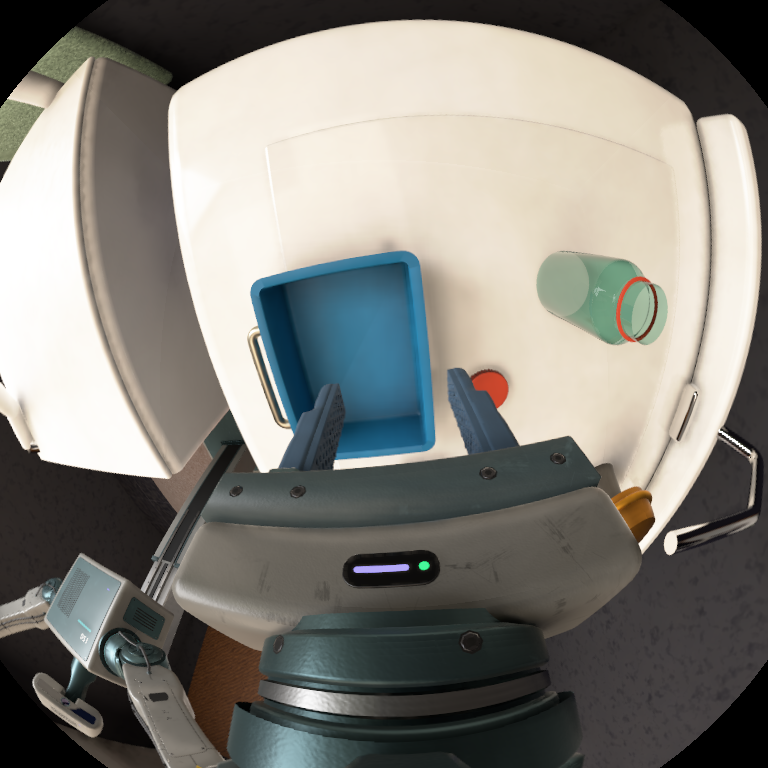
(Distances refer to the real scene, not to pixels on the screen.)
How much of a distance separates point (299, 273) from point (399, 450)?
18.9cm

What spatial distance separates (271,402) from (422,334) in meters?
0.156

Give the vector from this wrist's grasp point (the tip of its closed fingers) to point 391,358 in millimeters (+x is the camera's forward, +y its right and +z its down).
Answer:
(132, 2, -31)

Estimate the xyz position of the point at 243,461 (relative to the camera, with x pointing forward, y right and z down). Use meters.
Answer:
(1.070, -0.591, 0.326)

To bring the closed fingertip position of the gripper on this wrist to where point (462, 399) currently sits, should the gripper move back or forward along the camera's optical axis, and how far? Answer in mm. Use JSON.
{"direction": "back", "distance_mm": 38}

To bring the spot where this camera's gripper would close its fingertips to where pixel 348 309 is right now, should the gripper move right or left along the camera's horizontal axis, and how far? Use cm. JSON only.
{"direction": "left", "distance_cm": 4.1}

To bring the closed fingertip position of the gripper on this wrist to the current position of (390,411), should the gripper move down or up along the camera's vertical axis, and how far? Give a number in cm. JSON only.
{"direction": "down", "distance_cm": 2.7}

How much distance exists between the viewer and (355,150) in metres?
0.208

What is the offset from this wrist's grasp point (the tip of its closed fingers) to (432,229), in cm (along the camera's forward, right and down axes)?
(8.0, 4.0, -15.3)

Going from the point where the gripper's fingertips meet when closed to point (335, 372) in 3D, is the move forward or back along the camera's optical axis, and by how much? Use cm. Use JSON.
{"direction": "forward", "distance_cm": 14.1}

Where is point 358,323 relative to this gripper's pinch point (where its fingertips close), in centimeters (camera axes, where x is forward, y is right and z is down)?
(11.6, -3.2, -6.5)

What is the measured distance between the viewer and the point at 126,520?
5.916 ft

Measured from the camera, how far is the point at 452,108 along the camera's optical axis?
18.5 centimetres

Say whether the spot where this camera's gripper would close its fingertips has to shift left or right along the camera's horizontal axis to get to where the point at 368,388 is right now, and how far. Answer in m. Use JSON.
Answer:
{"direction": "left", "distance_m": 0.023}

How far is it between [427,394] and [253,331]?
6.47 inches

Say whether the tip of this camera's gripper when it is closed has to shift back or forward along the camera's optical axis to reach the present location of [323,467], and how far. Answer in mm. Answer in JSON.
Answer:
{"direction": "back", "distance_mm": 52}

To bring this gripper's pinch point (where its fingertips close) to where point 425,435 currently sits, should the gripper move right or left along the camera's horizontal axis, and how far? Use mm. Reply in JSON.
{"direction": "right", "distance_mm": 36}

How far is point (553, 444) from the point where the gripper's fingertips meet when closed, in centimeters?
10.3

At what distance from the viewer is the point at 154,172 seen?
1.155ft

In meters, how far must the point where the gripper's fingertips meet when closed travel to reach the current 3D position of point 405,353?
0.136
